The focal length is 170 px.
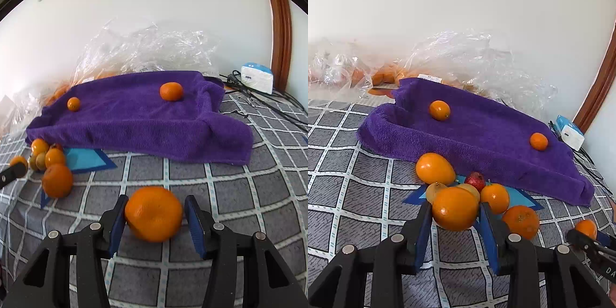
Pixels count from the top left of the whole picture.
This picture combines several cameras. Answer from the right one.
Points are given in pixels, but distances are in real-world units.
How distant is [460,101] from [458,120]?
0.217ft

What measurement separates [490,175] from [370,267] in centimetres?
16.1

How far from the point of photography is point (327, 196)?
0.107 meters

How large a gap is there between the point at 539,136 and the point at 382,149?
0.283 metres

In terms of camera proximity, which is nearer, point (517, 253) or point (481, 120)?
point (517, 253)

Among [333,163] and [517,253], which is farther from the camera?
[333,163]

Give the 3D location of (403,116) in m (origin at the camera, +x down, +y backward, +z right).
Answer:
(-0.050, -0.205, -0.077)

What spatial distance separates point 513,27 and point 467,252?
0.540m

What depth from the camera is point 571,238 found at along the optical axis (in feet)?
0.529

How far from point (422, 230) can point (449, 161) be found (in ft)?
0.338

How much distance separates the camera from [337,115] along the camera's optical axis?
188 mm

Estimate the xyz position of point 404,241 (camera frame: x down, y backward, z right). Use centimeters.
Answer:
(4.2, -6.9, -2.8)

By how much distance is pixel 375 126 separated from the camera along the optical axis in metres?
0.162

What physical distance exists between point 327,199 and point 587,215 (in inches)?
14.46

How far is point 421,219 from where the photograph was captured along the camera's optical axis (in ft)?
0.290

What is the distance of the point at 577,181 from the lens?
0.728 ft

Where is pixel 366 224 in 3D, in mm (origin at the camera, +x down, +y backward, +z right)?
(56, -110, -77)

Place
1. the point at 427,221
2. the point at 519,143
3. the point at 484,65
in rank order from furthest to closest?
the point at 484,65 → the point at 519,143 → the point at 427,221

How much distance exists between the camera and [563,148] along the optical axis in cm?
30.6

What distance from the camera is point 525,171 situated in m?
0.199

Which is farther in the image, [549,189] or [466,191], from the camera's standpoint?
[549,189]

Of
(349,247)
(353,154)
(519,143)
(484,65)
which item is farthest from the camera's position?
(484,65)

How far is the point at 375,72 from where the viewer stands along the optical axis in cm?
25.2
